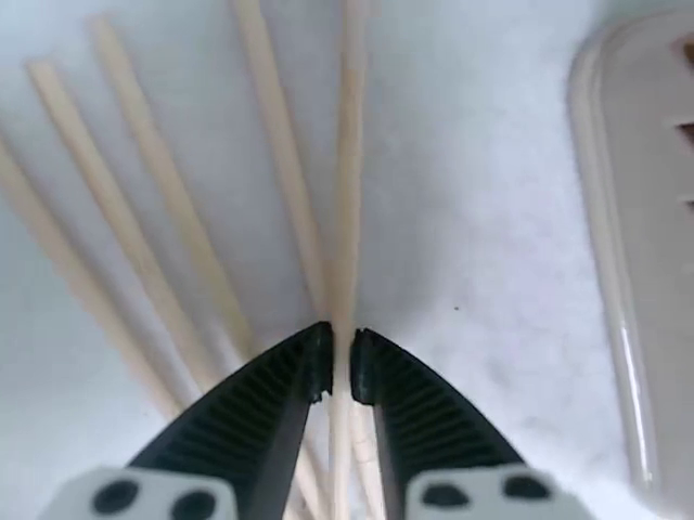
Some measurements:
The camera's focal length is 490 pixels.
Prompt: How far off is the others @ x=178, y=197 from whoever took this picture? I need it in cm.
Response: 12.1 cm.

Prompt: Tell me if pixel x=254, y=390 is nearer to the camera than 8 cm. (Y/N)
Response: N.

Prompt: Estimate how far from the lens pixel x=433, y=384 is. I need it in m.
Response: 0.105 m.

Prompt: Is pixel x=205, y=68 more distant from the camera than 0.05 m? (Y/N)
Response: Y.

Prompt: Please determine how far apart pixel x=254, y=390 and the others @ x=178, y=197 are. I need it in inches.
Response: 2.0 in.

